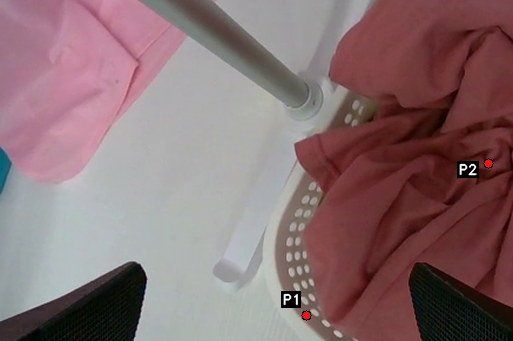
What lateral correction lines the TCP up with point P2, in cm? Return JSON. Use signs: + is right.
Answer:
{"right_cm": 12.3}
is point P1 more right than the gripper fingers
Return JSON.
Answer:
{"value": true}
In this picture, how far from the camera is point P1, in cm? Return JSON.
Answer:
{"value_cm": 33.2}
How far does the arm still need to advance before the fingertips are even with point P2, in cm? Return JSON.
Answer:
{"value_cm": 11.2}
